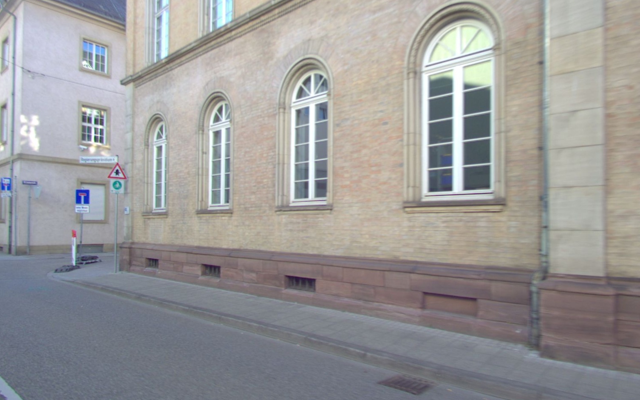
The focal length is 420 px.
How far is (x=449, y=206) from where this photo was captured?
238 inches

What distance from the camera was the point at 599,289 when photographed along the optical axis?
4.35 meters

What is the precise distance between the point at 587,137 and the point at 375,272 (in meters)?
3.49

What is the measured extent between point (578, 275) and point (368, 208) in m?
3.30

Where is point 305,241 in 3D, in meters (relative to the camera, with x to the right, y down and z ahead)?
(-0.26, 0.76, 7.98)

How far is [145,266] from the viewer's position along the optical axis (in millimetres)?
12474

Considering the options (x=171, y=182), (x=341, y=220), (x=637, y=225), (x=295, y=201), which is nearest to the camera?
(x=637, y=225)

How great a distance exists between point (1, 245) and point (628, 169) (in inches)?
1115

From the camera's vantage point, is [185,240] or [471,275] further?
[185,240]

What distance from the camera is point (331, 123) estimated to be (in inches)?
305

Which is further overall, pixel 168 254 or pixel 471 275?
pixel 168 254

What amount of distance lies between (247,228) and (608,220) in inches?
265

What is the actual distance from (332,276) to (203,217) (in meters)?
4.46

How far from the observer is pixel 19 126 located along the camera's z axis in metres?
22.1

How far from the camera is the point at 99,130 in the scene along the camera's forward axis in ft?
95.7

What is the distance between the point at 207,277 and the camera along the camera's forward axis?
9.97 metres

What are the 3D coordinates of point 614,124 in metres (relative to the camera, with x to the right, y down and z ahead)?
(3.14, -0.78, 4.48)

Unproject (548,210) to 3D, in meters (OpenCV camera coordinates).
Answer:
(2.80, 0.12, 5.12)

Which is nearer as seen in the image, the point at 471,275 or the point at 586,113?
the point at 586,113

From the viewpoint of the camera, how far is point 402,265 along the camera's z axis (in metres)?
6.43

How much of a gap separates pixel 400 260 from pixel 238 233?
14.1ft

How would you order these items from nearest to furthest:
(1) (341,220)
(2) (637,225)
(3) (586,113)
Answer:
(2) (637,225) < (3) (586,113) < (1) (341,220)

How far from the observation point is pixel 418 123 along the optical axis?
257 inches
